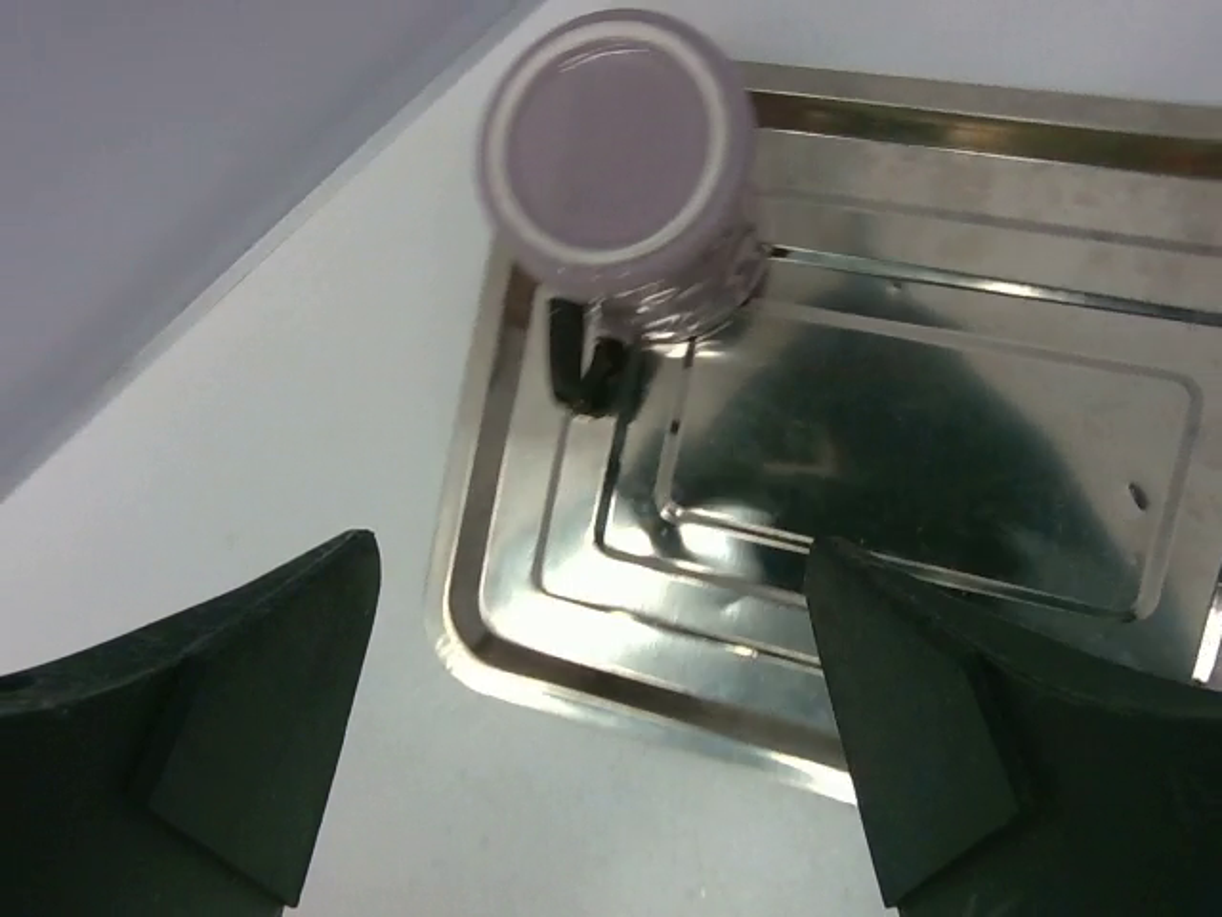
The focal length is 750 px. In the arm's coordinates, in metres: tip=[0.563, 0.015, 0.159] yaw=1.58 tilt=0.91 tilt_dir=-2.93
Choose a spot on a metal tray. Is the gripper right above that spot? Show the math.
Metal tray: pixel (965, 383)
Going straight down, the gripper lands at: (693, 511)
Error right in the picture ≈ 0.098 m
Error up in the picture ≈ 0.048 m
Picture right, in the arm's axes = (cos(yaw), sin(yaw)) = (cos(1.58), sin(1.58)) = (-0.009, 1.000)
Picture up, in the arm's axes = (-sin(yaw), cos(yaw)) = (-1.000, -0.009)
Move = error right * picture right + error up * picture up = 0.098 * (-0.009, 1.000) + 0.048 * (-1.000, -0.009) = (-0.049, 0.098) m
Target = tip + move = (0.563, 0.015) + (-0.049, 0.098) = (0.514, 0.113) m
Distance to move = sqrt((-0.049)^2 + 0.098^2) = 0.110 m
Lined up (within 0.02 m)? 0.110 >= 0.02, so no
